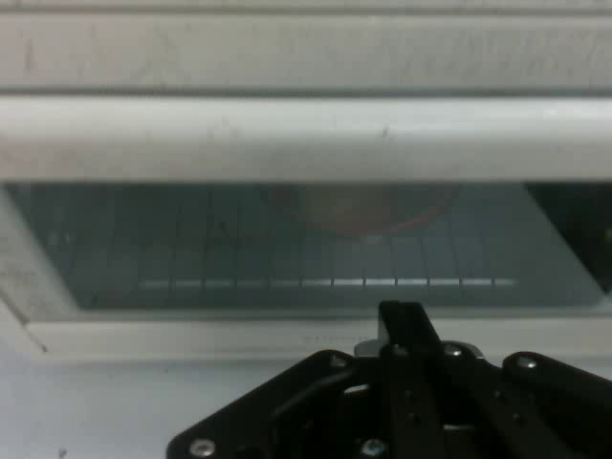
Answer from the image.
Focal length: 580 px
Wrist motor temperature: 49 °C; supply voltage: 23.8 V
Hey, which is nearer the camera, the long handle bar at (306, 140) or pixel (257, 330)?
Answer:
long handle bar at (306, 140)
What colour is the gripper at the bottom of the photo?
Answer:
Black
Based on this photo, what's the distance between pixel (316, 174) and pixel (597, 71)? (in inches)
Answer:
4
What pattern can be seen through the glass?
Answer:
Thin lines like a wire rack can be seen, with a row of bright dashes near the bottom.
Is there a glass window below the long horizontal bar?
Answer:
Yes, there is.
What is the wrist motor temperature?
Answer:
49 °C
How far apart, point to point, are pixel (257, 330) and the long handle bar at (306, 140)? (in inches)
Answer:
9
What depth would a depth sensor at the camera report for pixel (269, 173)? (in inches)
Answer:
7
